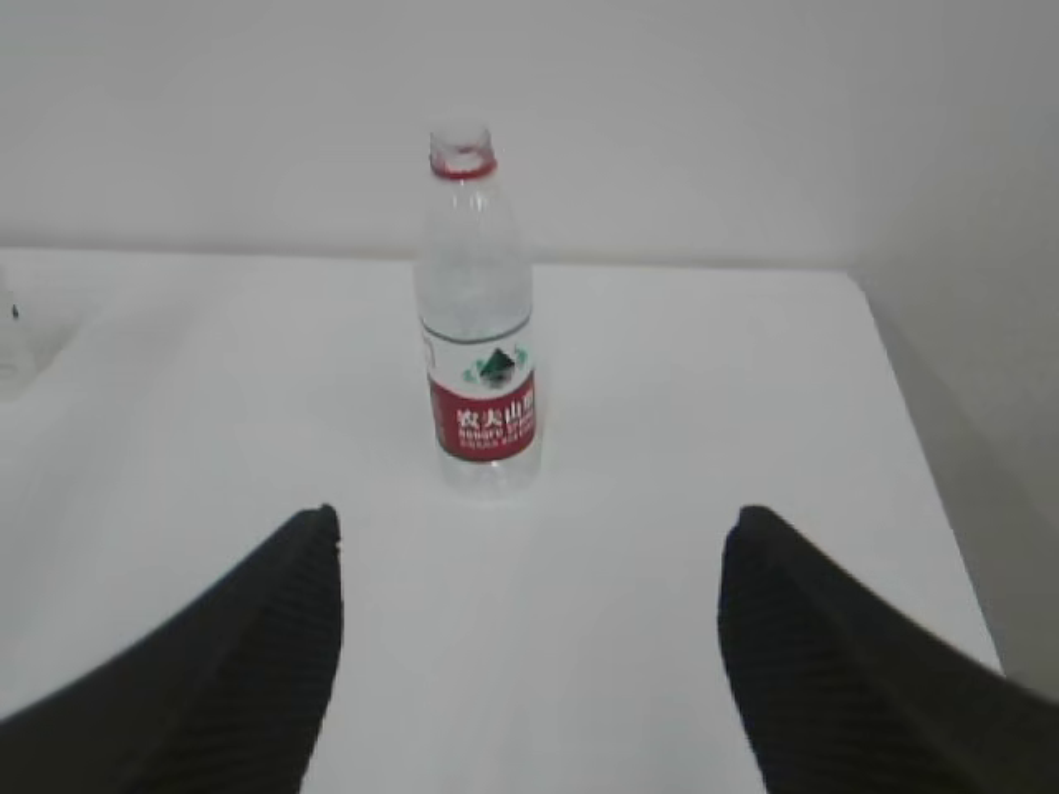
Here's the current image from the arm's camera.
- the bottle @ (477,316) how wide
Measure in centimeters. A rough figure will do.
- Looks like 6 centimeters.
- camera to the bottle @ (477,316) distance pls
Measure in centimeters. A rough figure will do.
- Close to 42 centimeters.
